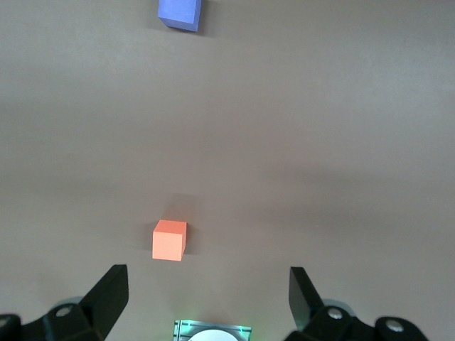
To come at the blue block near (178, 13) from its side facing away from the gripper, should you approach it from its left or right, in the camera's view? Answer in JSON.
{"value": "left"}
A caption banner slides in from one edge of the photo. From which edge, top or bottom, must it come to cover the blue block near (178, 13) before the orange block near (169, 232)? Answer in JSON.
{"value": "top"}
